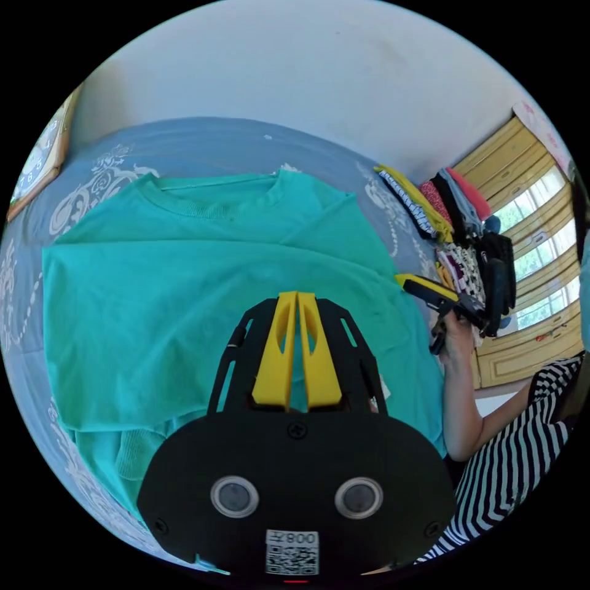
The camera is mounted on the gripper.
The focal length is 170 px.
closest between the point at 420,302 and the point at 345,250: The point at 345,250.
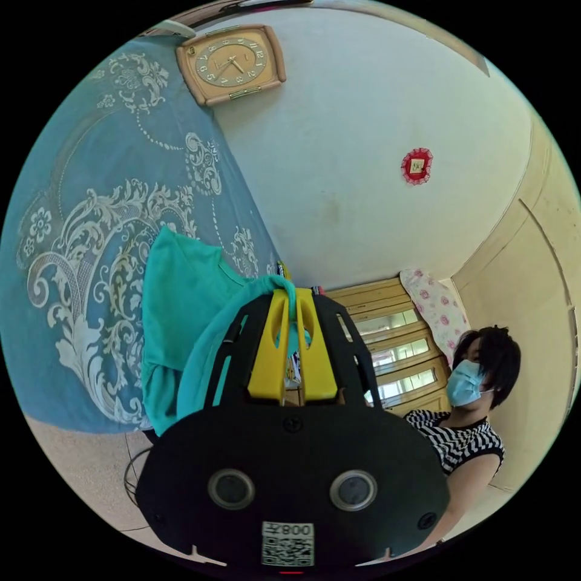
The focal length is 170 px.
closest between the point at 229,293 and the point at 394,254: The point at 229,293.
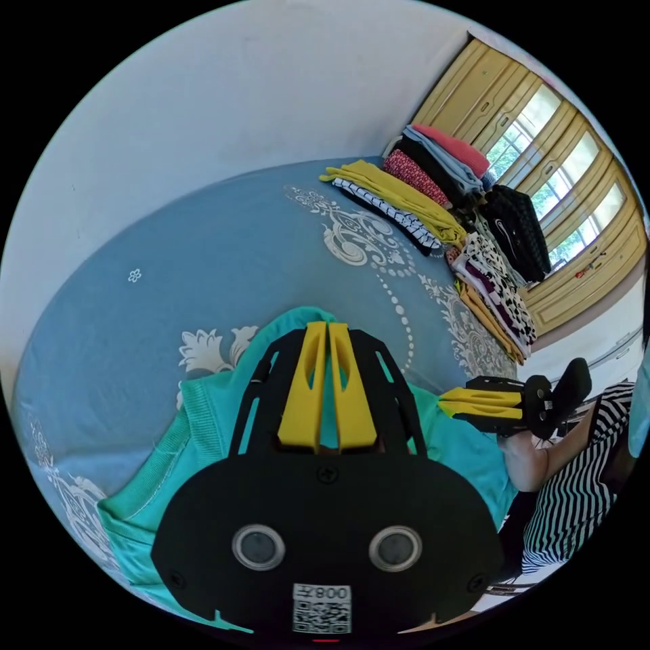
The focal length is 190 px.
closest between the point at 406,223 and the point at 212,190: The point at 212,190.
